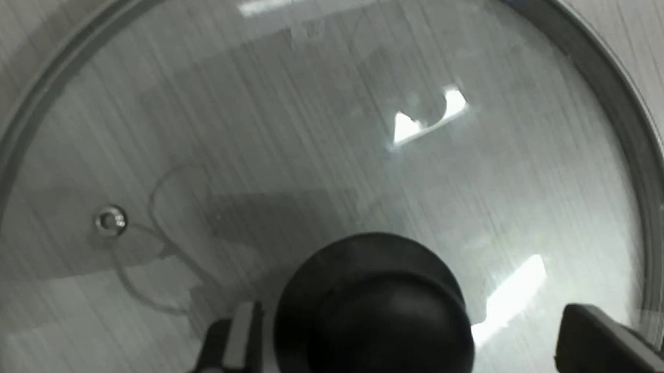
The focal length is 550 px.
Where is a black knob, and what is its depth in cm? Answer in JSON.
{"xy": [372, 330], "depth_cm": 13.8}
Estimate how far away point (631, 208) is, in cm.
20.7
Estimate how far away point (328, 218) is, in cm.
19.4
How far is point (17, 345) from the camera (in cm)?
18.7
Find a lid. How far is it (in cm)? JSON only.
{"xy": [258, 122], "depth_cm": 18.6}
